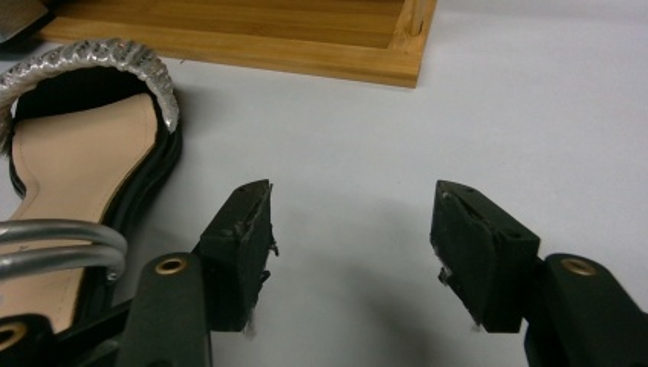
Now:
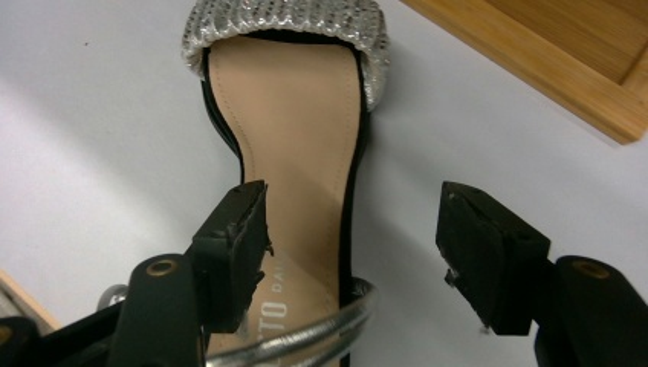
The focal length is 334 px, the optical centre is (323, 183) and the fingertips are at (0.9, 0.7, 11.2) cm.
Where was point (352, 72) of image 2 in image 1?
[148, 107]
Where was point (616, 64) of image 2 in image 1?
[379, 41]
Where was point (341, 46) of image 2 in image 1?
[140, 94]
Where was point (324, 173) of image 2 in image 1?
[99, 191]
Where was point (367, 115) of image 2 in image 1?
[167, 134]
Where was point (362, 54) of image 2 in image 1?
[148, 86]
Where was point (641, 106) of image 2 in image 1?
[407, 54]
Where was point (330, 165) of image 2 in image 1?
[109, 182]
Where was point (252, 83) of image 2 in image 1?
[53, 144]
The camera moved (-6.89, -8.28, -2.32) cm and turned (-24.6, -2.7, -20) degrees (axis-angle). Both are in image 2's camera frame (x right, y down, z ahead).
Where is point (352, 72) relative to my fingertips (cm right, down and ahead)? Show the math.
In image 1: (148, 107)
Lens distortion: small
With the camera's turn undone = (148, 107) rotated by (24.6, 2.7, 20) degrees = (197, -139)
Parallax in y = -139 - 72 = -211 px
Pixels from centre = -139 - 183 = -322 px
Depth = (focal length * move down - pixels from centre * move ahead) / parallax = (334 * (-8.28) - (-322) * (-2.32)) / (-211) = (-2765.52 - 747.04) / (-211) = -3512.56 / (-211) = 16.6 cm
Right of the camera = (x - centre x) * depth / focal length = (352 - 323) * 16.6 / 334 = 1.4 cm
Down from the camera = (y - centre y) * depth / focal length = (72 - 183) * 16.6 / 334 = -5.5 cm
From the fingertips = (right, down, depth) - fingertips = (1.4, -5.5, 16.6) - (0.9, 0.7, 11.2) = (0.5, -6.2, 5.4) cm
Between the fingers? no
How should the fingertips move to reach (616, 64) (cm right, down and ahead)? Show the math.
In image 1: (379, 41)
Lens distortion: small
With the camera's turn undone = (379, 41) rotated by (24.6, 2.7, 20) degrees = (510, -136)
Parallax in y = -136 - 64 = -200 px
Pixels from centre = -136 - 183 = -319 px
Depth = (focal length * move down - pixels from centre * move ahead) / parallax = (334 * (-8.28) - (-319) * (-2.32)) / (-200) = (-2765.52 - 740.08) / (-200) = -3505.6 / (-200) = 17.5 cm
Right of the camera ≈ 15.5 cm
Down from the camera ≈ -6.3 cm
From the fingertips = (right, down, depth) - fingertips = (15.5, -6.3, 17.5) - (0.9, 0.7, 11.2) = (14.6, -7.0, 6.3) cm
Between the fingers? no
